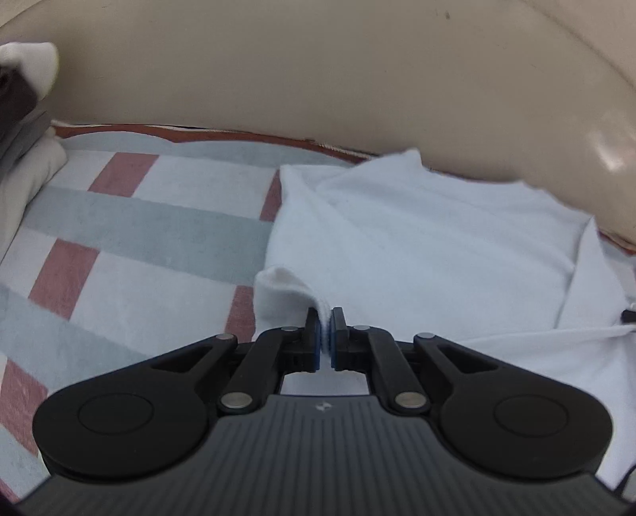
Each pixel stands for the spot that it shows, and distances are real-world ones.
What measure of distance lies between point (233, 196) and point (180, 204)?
56mm

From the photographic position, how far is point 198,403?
0.194 ft

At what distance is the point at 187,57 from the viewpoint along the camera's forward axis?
256 mm

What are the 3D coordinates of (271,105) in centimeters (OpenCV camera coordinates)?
(-5.8, -17.6, 29.9)

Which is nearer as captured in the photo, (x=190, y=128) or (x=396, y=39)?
(x=396, y=39)

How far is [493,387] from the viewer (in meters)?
0.062

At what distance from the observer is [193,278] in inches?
9.13

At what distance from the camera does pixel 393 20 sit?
200 mm

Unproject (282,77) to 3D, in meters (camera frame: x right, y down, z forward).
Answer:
(-0.043, -0.195, 0.269)

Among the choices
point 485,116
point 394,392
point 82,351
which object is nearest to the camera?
point 394,392

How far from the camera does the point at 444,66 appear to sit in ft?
0.744

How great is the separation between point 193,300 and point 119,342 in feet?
0.245

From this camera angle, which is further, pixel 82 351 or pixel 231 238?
pixel 231 238

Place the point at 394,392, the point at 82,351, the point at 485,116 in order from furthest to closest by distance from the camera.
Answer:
the point at 485,116, the point at 82,351, the point at 394,392

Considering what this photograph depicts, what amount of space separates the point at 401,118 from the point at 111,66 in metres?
0.392

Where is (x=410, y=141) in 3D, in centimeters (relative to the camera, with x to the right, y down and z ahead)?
(10.1, -13.7, 30.9)

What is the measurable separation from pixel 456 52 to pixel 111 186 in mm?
401

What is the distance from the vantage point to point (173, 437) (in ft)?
0.155

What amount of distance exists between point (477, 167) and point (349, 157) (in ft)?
0.521

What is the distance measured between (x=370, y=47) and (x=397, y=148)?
0.412ft

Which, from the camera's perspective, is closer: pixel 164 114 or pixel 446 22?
pixel 446 22

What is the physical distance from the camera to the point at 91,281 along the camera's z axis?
0.685ft

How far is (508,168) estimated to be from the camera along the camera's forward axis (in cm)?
30.1
